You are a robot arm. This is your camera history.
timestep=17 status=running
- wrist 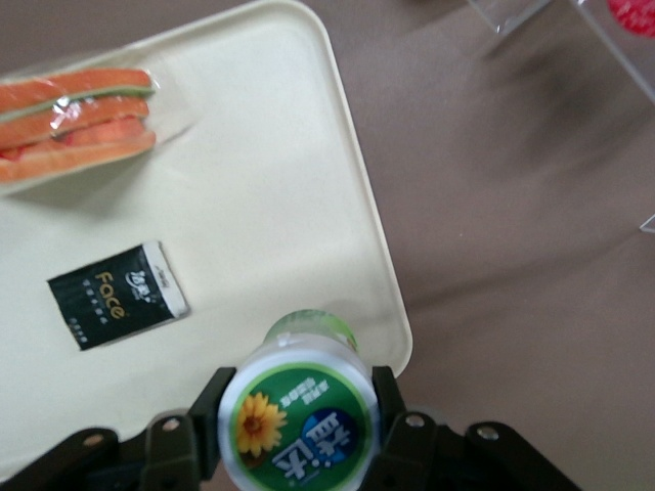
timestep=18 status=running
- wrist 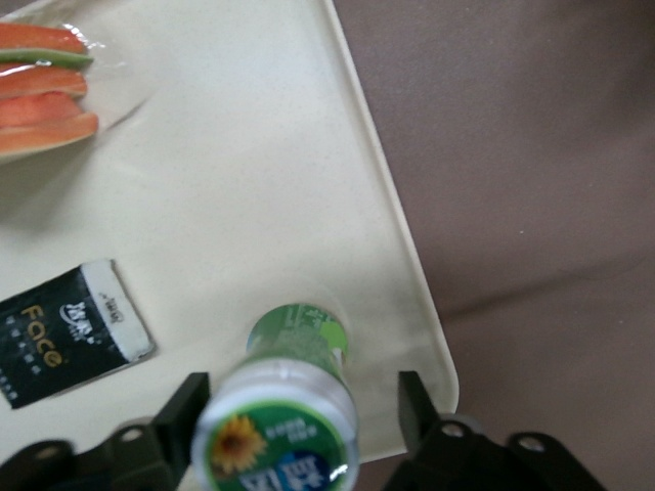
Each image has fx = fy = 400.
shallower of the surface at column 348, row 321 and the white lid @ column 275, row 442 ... the white lid @ column 275, row 442
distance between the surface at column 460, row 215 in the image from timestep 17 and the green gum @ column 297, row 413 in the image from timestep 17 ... 19.0 cm
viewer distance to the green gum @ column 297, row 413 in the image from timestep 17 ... 12.6 cm
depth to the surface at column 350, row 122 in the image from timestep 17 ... 25.8 cm
